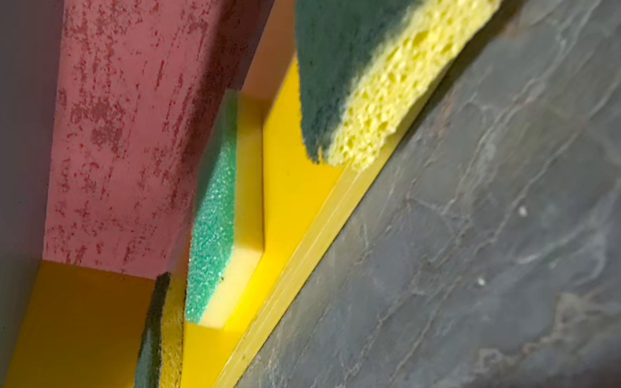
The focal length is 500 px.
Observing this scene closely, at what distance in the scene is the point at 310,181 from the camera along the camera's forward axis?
0.668 feet

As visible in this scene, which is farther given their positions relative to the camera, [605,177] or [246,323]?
[246,323]

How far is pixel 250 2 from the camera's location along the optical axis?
0.484 meters

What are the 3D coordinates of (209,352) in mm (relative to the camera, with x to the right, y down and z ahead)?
(-60, 91, 300)

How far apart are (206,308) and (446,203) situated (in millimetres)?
171

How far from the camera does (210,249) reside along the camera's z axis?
25.8cm

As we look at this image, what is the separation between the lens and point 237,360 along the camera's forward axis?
259mm

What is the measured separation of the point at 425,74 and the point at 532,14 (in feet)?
0.094

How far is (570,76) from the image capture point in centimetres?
10.6

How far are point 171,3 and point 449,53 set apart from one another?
40.7 cm

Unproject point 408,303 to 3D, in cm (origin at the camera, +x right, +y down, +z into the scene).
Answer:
(2.8, 3.0, 14.1)

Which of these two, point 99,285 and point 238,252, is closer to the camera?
point 238,252

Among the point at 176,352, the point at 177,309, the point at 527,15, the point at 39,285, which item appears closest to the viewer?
the point at 527,15

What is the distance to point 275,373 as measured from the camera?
225mm

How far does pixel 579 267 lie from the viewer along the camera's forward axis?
0.091 metres

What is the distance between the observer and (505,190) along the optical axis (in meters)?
0.116

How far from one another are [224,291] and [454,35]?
0.576 ft

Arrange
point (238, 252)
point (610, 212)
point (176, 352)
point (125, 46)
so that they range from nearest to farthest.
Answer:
point (610, 212) < point (238, 252) < point (176, 352) < point (125, 46)

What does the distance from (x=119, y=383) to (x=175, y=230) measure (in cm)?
28.9

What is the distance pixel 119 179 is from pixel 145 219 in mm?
77

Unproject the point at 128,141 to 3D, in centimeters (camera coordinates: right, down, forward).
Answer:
(-20.4, -5.3, 59.2)

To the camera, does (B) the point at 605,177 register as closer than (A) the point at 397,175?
Yes

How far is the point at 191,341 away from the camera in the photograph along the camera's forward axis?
0.358 metres
